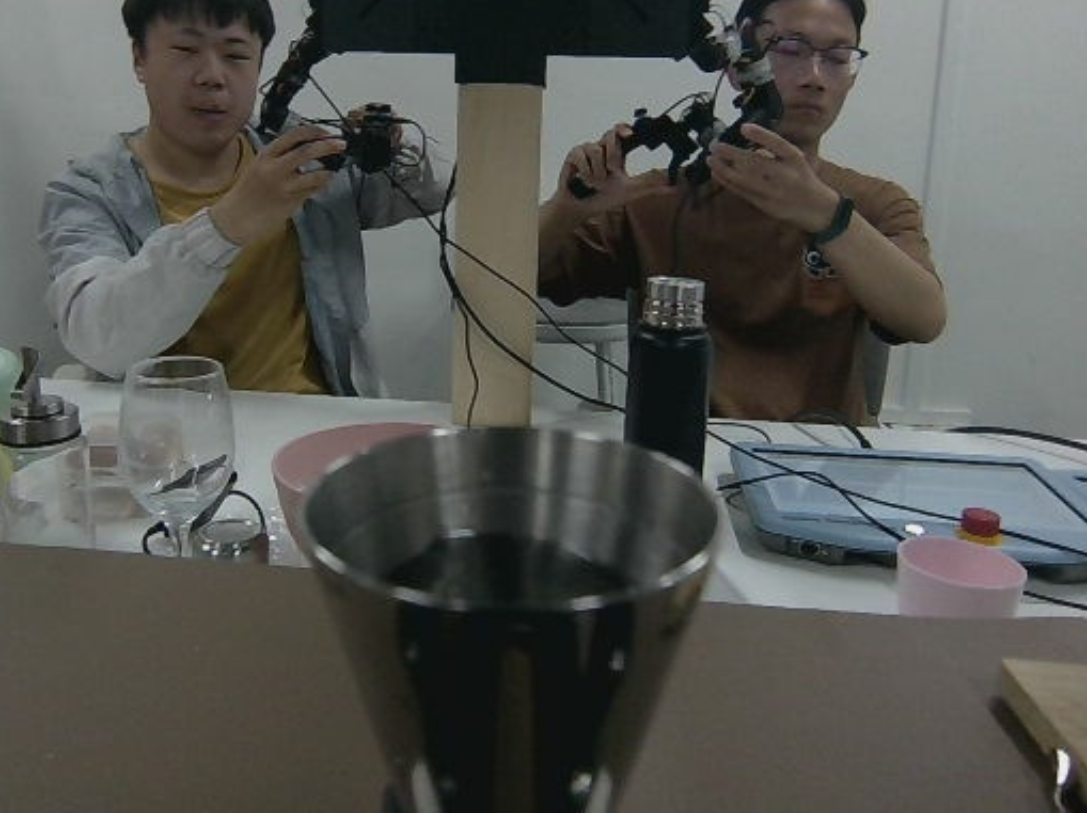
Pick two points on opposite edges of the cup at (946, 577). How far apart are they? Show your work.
True span ≈ 8.1 cm
Opposite edges: (898, 577), (1026, 577)
Apparent span = 1026 - 898 = 128 px
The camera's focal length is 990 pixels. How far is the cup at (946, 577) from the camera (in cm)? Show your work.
Depth = focal length × true span / apparent span = 990 × 8.1 / 128 = 62.6 cm
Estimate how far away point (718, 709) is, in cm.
44.5
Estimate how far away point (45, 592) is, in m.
0.54
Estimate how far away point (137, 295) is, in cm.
115.0
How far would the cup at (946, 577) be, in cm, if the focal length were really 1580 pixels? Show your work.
Depth = focal length × true span / apparent span = 1580 × 8.1 / 128 = 100.0 cm
